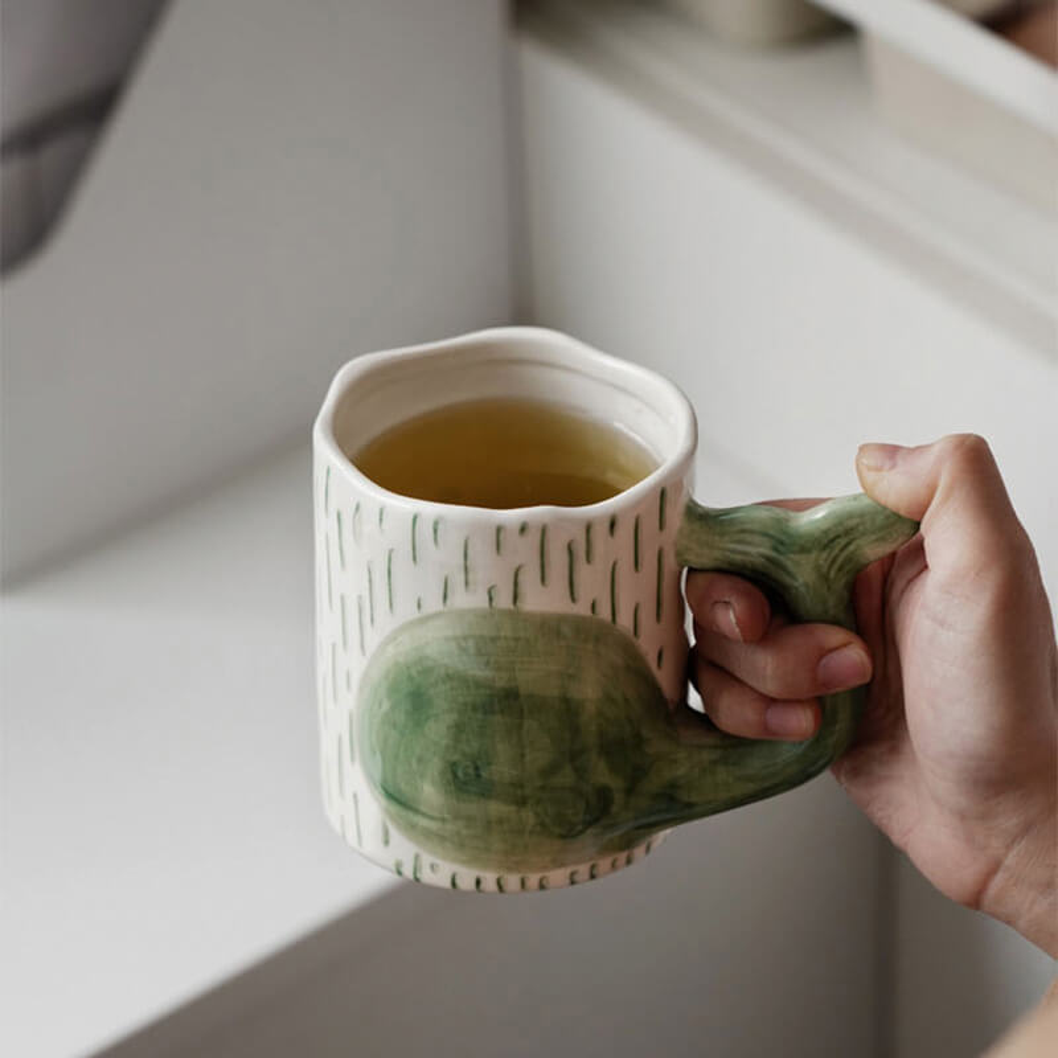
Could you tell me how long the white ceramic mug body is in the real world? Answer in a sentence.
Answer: The true length of the white ceramic mug body, not its pixel size, is 12 centimetres.
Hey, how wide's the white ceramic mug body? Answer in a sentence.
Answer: For the white ceramic mug body, the width is 9 centimetres.
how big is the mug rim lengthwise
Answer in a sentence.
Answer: At its longest, the mug rim measures roughly 8 centimetres.
